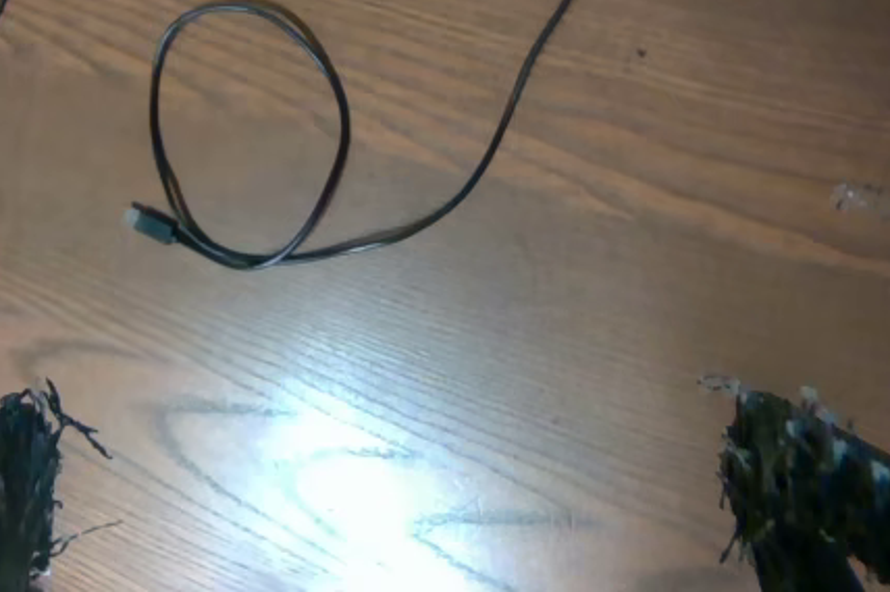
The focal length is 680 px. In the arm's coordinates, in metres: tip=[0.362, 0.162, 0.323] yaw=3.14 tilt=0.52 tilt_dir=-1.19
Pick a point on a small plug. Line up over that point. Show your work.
Small plug: at (152, 221)
Where the gripper would land: (491, 299)
Gap right in the image ≈ -0.229 m
Gap up in the image ≈ 0.050 m
Image right, in the arm's axes = (cos(yaw), sin(yaw)) = (cos(3.14), sin(3.14)) = (-1.000, 0.002)
Image up, in the arm's axes = (-sin(yaw), cos(yaw)) = (-0.002, -1.000)
Move = gap right × image right + gap up × image up = -0.229 × (-1.000, 0.002) + 0.050 × (-0.002, -1.000) = (0.229, -0.050) m
New position = tip + move = (0.362, 0.162) + (0.229, -0.050) = (0.591, 0.112) m
Length of the move = √(0.229² + (-0.050)²) = 0.234 m
Lined up to begin with (within 0.02 m)? 0.234 ≥ 0.02, so no
